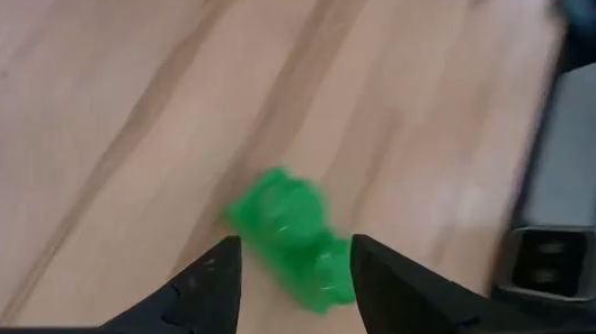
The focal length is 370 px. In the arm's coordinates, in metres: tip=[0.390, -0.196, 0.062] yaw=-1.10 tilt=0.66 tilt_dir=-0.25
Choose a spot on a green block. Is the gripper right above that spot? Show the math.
Green block: pixel (293, 241)
Going straight down, the gripper lands at: (219, 251)
Offset right in the picture ≈ 0.019 m
Offset up in the picture ≈ 0.005 m
Picture right, in the arm's axes = (cos(yaw), sin(yaw)) = (cos(-1.10), sin(-1.10)) = (0.454, -0.891)
Picture up, in the arm's axes = (-sin(yaw), cos(yaw)) = (0.891, 0.454)
Move = offset right × picture right + offset up × picture up = 0.019 × (0.454, -0.891) + 0.005 × (0.891, 0.454) = (0.013, -0.015) m
Goal = tip + move = (0.390, -0.196) + (0.013, -0.015) = (0.403, -0.211) m
Length of the move = √(0.013² + (-0.015)²) = 0.01985 m
Lined up (within 0.02 m)? 0.01985 < 0.02, so yes
